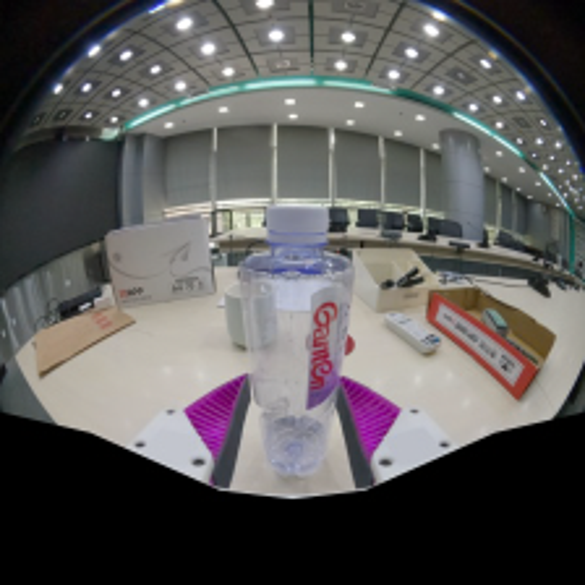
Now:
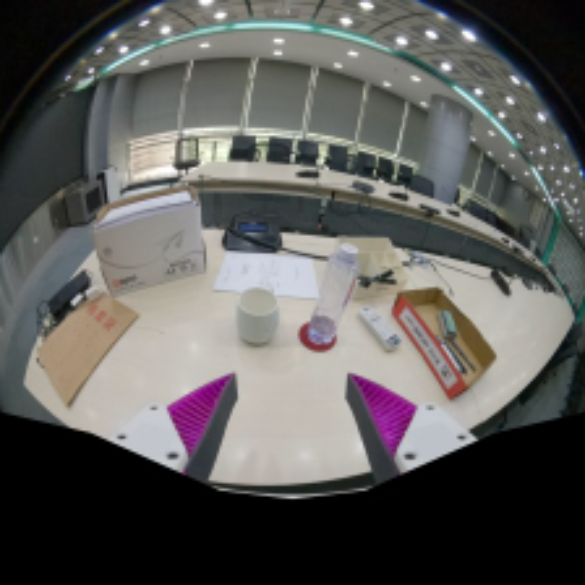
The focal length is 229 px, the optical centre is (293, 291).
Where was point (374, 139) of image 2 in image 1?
[399, 196]
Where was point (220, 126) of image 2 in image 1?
[252, 198]
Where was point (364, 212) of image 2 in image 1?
hidden
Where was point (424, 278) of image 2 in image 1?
hidden
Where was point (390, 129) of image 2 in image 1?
[411, 182]
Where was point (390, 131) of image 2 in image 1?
[412, 185]
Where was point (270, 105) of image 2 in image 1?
[296, 174]
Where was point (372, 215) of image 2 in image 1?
hidden
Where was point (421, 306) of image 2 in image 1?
[462, 312]
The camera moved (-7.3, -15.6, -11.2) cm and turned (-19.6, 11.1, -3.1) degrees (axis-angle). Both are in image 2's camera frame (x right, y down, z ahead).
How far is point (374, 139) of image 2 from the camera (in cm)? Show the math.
Same point in image 1: (399, 196)
Lens distortion: too large to triangulate
Depth ~ 467.4 cm
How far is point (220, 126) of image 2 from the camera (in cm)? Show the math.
Same point in image 1: (252, 198)
Lens distortion: too large to triangulate
Depth ~ 373.7 cm
